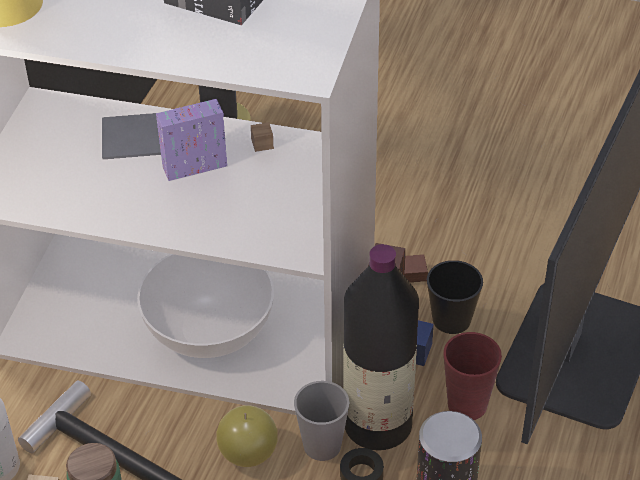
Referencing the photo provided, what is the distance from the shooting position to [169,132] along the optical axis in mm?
1684

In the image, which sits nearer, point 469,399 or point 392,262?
point 392,262

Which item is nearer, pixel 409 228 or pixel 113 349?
pixel 113 349

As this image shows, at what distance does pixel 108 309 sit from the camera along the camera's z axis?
1945mm

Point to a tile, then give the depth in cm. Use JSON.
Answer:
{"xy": [130, 136], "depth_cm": 179.2}

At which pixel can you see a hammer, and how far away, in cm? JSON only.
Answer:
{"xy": [86, 434], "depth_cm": 177.5}

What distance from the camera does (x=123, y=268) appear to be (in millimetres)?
2000

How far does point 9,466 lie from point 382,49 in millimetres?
989

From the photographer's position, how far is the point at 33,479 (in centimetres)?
171.3

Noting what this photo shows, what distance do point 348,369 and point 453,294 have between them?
0.947ft

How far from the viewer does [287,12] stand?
1.537 metres

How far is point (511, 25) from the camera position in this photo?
2.403m

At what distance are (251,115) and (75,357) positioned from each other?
55.0 cm

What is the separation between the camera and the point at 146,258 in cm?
201.3

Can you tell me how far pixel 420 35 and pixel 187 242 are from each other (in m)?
0.867

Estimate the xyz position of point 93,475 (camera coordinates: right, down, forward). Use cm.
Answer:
(-25.7, 26.7, 160.0)

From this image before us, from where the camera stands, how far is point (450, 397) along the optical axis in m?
1.796

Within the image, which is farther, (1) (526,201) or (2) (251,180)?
(1) (526,201)

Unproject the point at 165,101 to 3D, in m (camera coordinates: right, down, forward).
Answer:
(-0.249, -0.223, 2.272)
